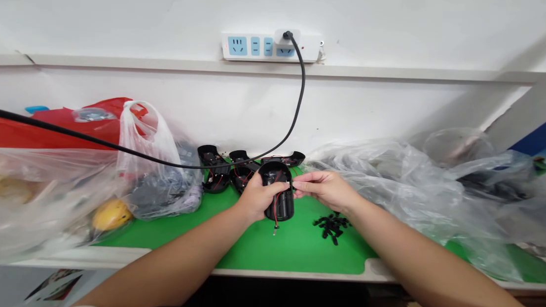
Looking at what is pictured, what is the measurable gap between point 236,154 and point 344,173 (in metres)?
0.31

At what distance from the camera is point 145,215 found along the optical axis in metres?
0.29

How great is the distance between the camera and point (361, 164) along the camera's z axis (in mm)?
388

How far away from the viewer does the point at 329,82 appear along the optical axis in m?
0.37

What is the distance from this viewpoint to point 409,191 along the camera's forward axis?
0.27 meters

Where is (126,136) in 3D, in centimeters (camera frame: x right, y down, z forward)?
(-25.5, -3.9, 27.1)

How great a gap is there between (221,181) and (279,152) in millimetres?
224

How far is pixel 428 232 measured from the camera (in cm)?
25.5

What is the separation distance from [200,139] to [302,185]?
0.39 metres

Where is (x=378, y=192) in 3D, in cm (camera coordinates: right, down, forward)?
(20.4, 10.1, 29.7)

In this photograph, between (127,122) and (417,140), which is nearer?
(127,122)

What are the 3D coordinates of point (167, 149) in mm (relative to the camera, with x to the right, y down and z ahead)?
(-192, -8, 284)

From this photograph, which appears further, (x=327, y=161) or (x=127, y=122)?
(x=327, y=161)

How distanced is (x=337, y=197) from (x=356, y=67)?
355mm

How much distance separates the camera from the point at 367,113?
16.86 inches

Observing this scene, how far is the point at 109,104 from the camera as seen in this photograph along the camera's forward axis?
386 millimetres

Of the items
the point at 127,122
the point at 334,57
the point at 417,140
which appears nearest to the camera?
the point at 127,122

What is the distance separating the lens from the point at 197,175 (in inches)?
14.84

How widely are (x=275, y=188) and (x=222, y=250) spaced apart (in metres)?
0.15

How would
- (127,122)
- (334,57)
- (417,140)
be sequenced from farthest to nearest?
(417,140), (334,57), (127,122)

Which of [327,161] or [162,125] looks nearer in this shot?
[162,125]

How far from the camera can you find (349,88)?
0.38m

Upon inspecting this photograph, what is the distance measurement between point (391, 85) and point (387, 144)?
0.19 metres
